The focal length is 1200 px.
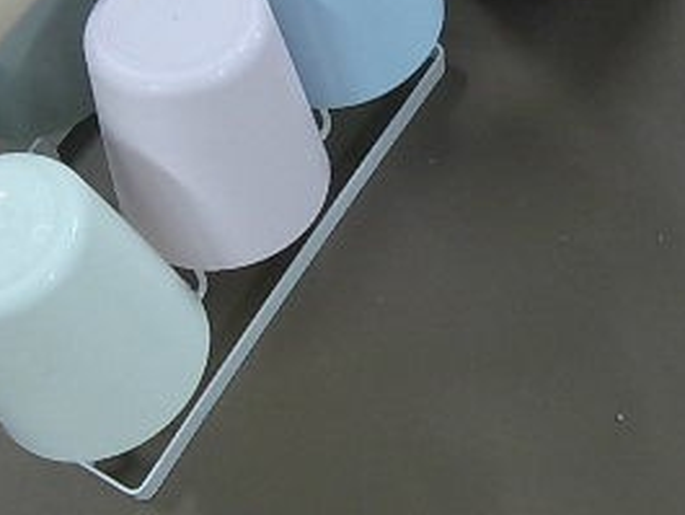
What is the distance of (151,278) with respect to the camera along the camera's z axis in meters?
0.374

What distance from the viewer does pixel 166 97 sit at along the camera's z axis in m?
0.358

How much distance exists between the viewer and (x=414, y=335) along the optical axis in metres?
0.487

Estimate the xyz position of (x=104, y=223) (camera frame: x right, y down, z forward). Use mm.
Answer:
(-69, -10, 355)

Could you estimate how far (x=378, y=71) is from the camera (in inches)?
16.68

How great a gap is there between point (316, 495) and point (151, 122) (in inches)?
6.87

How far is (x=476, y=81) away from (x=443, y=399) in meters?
0.144

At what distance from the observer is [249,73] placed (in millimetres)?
364

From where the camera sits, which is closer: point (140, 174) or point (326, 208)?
point (140, 174)

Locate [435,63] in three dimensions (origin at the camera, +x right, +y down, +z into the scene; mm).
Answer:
(40, -84, 520)

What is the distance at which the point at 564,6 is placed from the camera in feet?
1.752

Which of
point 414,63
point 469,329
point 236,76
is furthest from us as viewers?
point 469,329

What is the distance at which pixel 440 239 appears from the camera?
501mm

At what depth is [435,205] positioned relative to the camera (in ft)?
1.662

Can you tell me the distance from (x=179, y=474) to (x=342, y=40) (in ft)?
0.608

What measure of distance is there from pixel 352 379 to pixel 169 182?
0.137 meters

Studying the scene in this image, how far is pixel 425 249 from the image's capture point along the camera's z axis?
0.500m

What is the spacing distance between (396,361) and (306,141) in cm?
11.9

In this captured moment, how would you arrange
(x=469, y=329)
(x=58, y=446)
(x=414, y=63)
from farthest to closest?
(x=469, y=329) → (x=414, y=63) → (x=58, y=446)

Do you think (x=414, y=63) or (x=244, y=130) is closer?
(x=244, y=130)

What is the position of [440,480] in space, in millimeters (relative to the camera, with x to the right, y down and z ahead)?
(38, 86, 464)

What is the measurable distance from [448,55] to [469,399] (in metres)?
0.158
